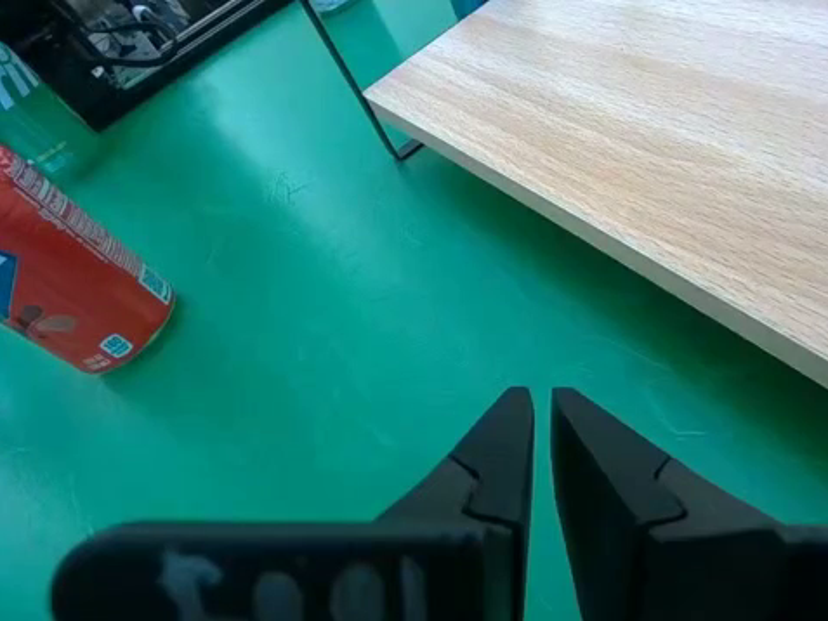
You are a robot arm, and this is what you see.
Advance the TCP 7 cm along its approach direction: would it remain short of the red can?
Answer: Yep.
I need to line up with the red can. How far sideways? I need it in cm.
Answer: 21.7 to the left
